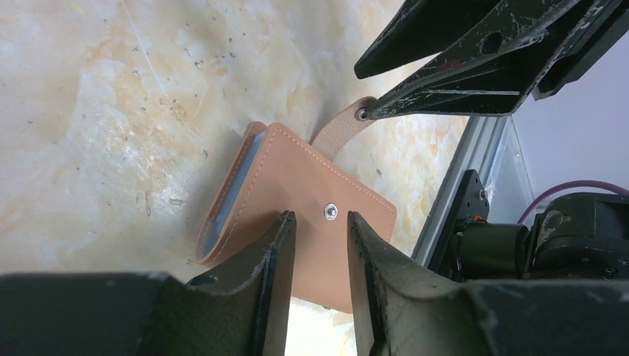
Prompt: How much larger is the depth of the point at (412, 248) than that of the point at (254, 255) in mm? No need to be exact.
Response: roughly 195 mm

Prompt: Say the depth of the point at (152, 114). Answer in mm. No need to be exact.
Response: roughly 136 mm

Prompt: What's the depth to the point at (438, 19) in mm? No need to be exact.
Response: roughly 166 mm

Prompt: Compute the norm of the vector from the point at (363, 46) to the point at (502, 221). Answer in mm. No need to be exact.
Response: roughly 361 mm

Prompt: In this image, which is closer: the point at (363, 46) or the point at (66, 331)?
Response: the point at (66, 331)

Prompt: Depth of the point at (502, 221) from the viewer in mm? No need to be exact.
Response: roughly 467 mm

